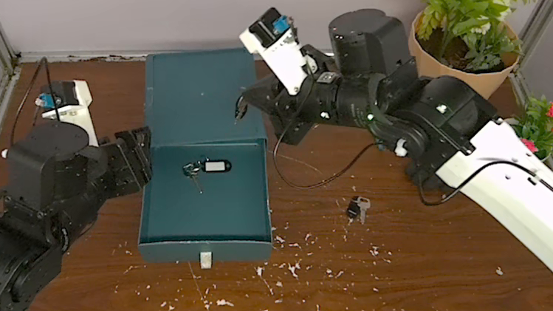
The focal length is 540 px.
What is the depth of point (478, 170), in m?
0.42
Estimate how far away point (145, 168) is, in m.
0.61
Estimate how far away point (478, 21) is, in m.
0.97
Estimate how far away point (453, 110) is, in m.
0.48
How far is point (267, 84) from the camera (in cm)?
62.2
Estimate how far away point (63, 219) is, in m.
0.51
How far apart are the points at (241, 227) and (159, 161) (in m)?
0.17
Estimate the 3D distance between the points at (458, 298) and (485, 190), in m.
0.53
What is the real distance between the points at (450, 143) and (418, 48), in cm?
57.7
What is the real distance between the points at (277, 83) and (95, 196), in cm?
23.0
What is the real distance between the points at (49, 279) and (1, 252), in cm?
5.4
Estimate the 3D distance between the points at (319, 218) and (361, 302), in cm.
16.0
